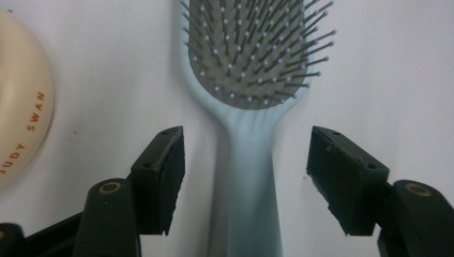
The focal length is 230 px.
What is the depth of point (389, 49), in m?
0.146
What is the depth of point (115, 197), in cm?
6.0
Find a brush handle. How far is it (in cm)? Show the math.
Position in the image: (254, 231)
Edge pixels: (230, 192), (275, 192)
Span in the image = 275 - 230 = 45 px
True span ≈ 1.8 cm
Depth = focal length · true span / span in the image = 230 · 1.8 / 45 = 9.2 cm
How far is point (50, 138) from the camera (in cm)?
12.0
